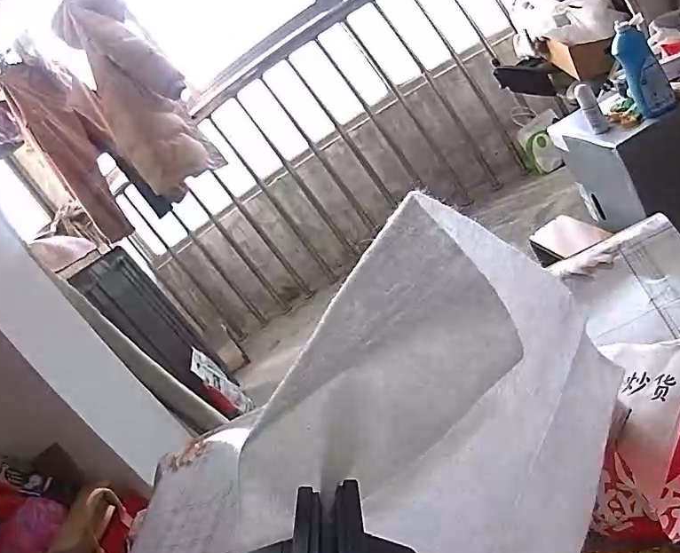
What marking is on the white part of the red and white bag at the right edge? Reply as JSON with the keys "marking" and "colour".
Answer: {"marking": "Chinese characters 炒货", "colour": "black"}
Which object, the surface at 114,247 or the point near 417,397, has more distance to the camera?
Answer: The surface at 114,247.
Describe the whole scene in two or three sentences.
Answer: The tilted view shows a cluttered room or balcony with a metal railing along a low concrete wall and clothes hanging in the bright light at the upper left. A pale, felt-like sheet or bag stands open in front of the black gripper jaws at the bottom. Around it are bags, boxes and a blue bottle standing on a white and grey box-shaped surface at the upper right.
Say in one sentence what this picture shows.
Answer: A black gripper is at a pale fabric-like sheet or bag in a cluttered space with a metal railing and hanging clothes behind it.
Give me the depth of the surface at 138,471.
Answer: Approximately 1.36 m.
